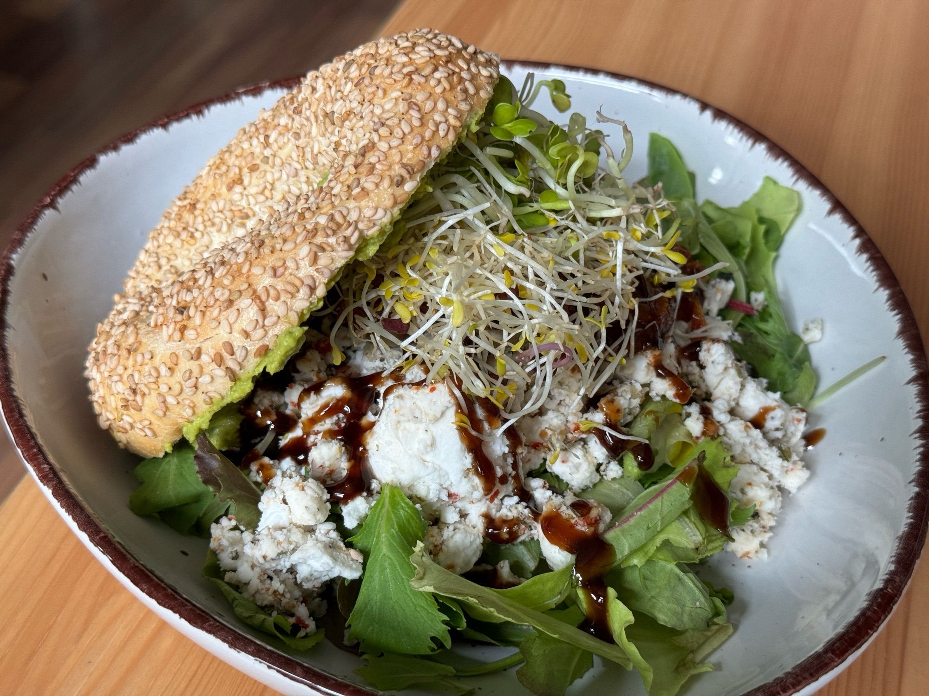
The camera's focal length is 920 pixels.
What is the real-world size of the sesame seed bun at (x=277, y=230) at its longest (cm)?
Answer:
10.8
teleop here, will the sprout pile at (x=519, y=258) fit between the pads at 3cm open?
Answer:
No
For this image, determine the depth of the sesame seed bun at (x=277, y=230). [cm]
Answer:
18.4
